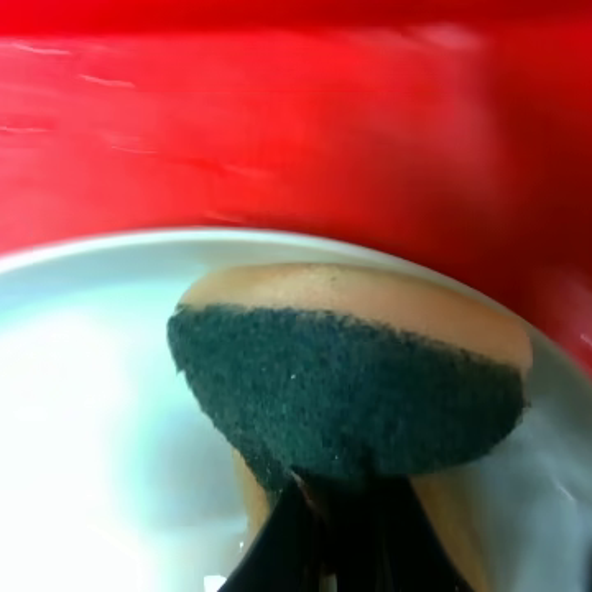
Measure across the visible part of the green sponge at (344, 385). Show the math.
Actual span: about 2.7 cm
Edge pixels: (339, 483), (348, 317)
Apparent span = sqrt((348 - 339)^2 + (483 - 317)^2) = 166 px
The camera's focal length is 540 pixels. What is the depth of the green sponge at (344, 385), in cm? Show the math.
Distance = focal length * actual span / apparent span = 540 * 2.7 / 166 = 8.8 cm
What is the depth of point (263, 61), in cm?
9.2
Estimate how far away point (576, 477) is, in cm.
11.5
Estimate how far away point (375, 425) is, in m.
0.090
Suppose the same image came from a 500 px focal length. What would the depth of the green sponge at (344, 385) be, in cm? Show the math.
Distance = focal length * actual span / apparent span = 500 * 2.7 / 166 = 8.1 cm
